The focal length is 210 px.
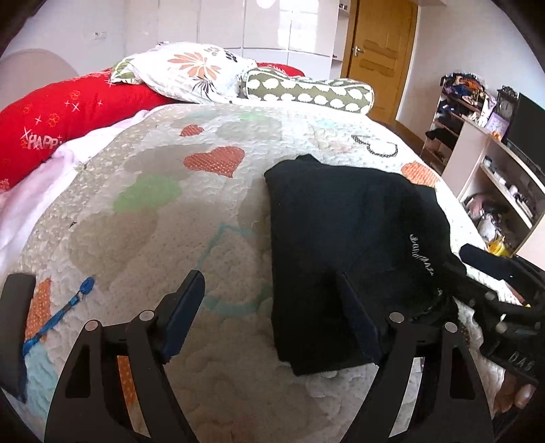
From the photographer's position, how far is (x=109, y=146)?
316 millimetres

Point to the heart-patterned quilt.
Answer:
(163, 218)

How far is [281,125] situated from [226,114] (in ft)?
0.44

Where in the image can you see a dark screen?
(529, 135)

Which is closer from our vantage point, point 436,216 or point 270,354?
point 270,354

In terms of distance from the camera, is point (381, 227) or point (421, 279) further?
point (381, 227)

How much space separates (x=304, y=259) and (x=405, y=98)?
326.7cm

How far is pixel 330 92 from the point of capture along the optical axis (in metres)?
0.52

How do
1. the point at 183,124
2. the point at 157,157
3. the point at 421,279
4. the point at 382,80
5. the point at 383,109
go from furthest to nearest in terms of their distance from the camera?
the point at 383,109
the point at 382,80
the point at 183,124
the point at 157,157
the point at 421,279

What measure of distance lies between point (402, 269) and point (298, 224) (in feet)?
0.30

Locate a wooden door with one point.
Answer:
[378, 55]

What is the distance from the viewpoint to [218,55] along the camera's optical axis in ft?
1.84

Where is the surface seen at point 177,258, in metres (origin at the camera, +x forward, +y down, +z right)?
(0.168, 0.031, -0.079)

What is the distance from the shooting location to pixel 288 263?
0.441 ft

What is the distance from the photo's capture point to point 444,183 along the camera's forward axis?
0.996ft

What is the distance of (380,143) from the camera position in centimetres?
38.2

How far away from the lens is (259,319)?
0.452 feet

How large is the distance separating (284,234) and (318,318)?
0.213 ft

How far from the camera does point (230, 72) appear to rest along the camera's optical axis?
0.58m

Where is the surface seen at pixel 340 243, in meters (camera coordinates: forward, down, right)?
(0.144, 0.014, 0.050)

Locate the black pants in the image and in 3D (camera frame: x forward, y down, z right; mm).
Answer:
[344,234], at (149, 9, 55)
